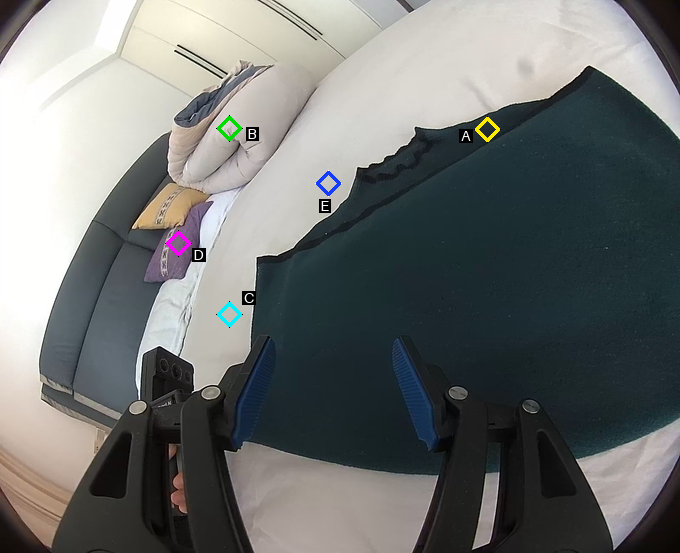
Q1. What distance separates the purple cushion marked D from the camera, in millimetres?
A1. 1076

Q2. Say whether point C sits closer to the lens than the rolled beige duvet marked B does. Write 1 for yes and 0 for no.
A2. 1

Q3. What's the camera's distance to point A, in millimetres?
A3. 199

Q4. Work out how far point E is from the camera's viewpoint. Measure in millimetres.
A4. 429

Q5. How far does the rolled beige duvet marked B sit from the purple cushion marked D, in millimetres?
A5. 573

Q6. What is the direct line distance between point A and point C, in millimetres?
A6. 540

